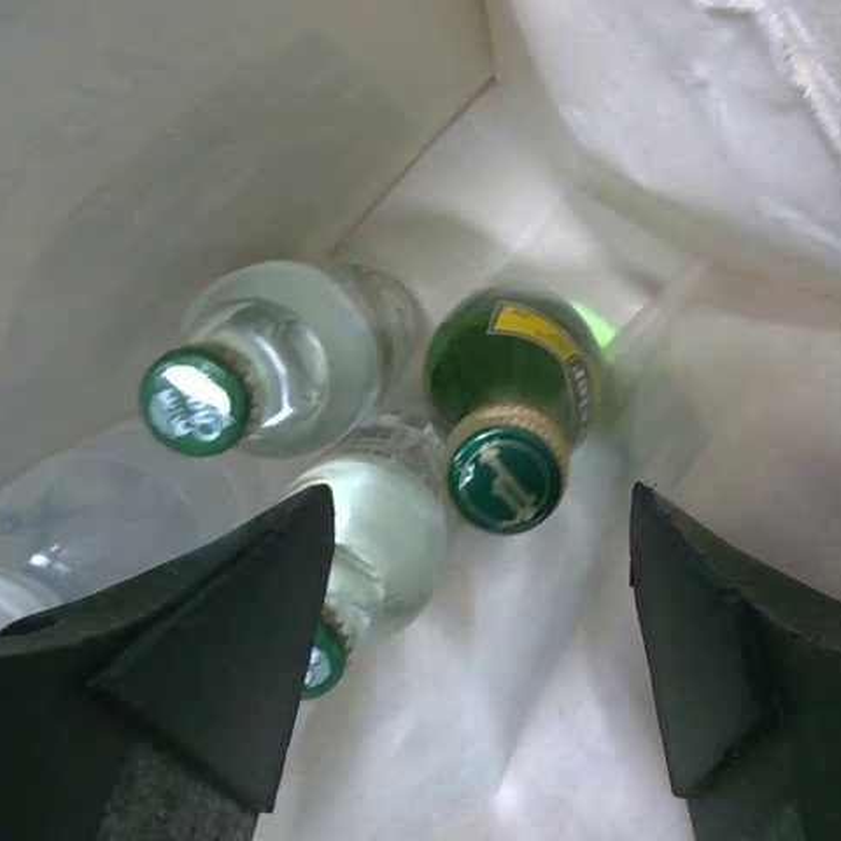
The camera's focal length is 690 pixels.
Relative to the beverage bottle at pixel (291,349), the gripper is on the right.
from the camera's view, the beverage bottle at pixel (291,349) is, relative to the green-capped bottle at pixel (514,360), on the left.
